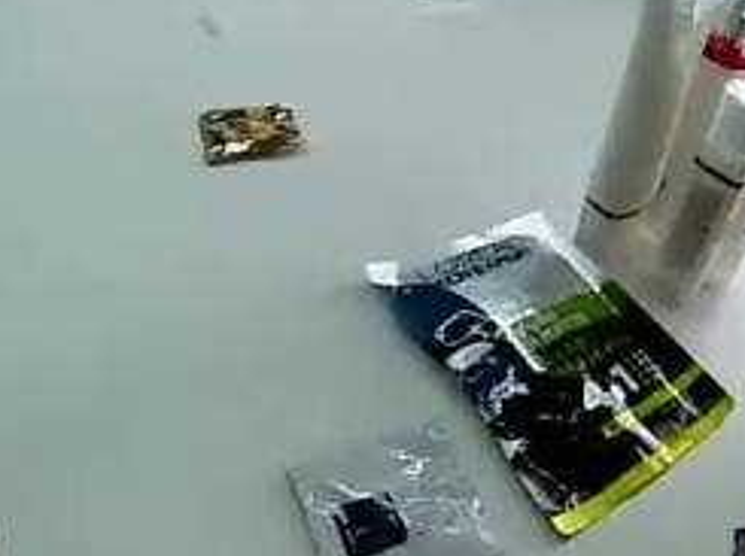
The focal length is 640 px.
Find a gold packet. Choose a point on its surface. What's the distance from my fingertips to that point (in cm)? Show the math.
Where the fingertips would meet: pixel (333, 494), depth ≈ 12.4 cm
Gold packet: pixel (235, 135), depth ≈ 41.0 cm
Ahead = object depth - fingertip depth = 41.0 - 12.4 = 28.6 cm
Right of the fingertips ≈ -7.0 cm
Down from the fingertips ≈ -12.3 cm
Distance = sqrt(ahead^2 + right^2 + down^2) = sqrt(28.6^2 + (-7.0)^2 + (-12.3)^2) = 31.9 cm
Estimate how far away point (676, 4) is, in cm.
23.9
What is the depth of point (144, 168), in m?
0.378
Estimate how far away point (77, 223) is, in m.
0.337
